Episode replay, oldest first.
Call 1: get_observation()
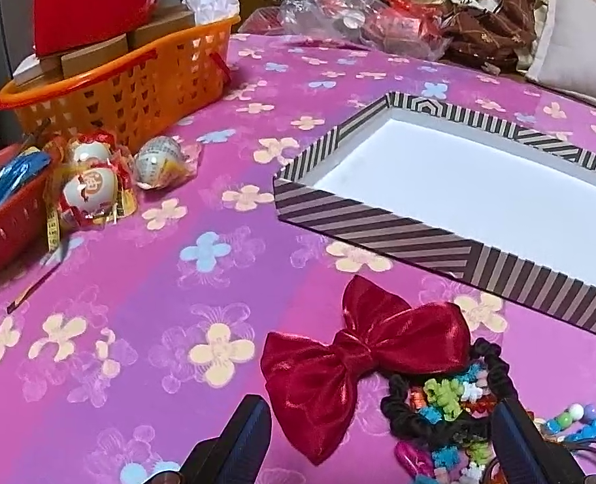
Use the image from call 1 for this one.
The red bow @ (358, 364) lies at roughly 0.19 m from the camera.
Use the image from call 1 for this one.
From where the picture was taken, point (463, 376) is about 0.18 m away.
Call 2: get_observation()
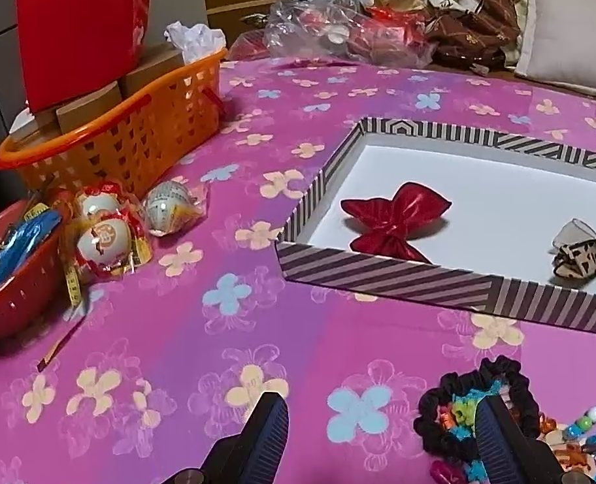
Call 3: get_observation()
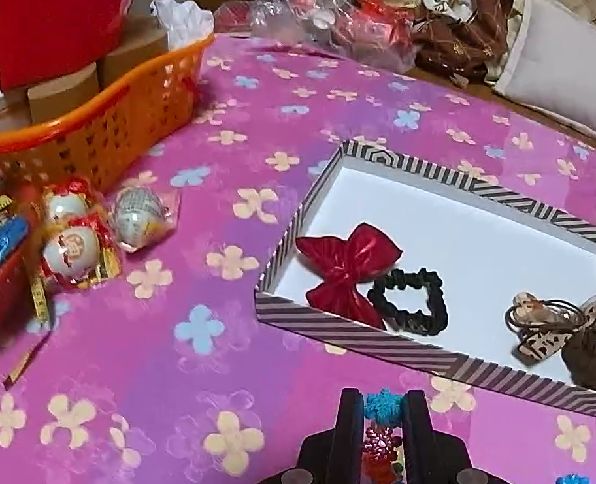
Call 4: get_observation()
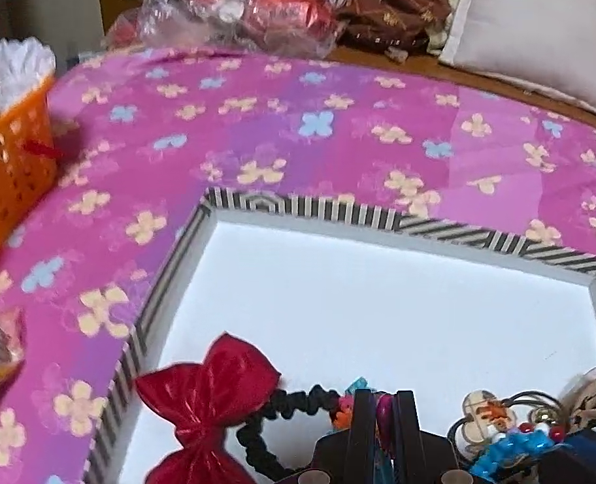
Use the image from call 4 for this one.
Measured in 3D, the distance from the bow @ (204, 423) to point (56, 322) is 0.16 m.
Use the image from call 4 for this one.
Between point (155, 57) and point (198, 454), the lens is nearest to point (198, 454).
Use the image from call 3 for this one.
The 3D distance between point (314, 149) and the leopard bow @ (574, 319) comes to 0.34 m.
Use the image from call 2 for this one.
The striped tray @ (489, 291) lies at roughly 0.23 m from the camera.
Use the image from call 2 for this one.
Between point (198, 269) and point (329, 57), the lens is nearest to point (198, 269).
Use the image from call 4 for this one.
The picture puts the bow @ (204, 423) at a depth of 0.20 m.
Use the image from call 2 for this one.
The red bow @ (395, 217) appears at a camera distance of 0.30 m.
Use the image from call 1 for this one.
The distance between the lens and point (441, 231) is 0.23 m.
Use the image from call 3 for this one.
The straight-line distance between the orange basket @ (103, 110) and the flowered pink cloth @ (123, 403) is 0.25 m.
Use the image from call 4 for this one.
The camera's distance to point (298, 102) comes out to 0.49 m.
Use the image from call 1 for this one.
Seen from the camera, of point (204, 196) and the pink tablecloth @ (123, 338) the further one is point (204, 196).
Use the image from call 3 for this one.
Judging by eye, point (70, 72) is 0.33 m from the camera.
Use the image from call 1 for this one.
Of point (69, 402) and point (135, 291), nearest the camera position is point (69, 402).
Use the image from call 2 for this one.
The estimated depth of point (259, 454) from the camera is 0.09 m.
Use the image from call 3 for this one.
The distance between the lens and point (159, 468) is 0.21 m.
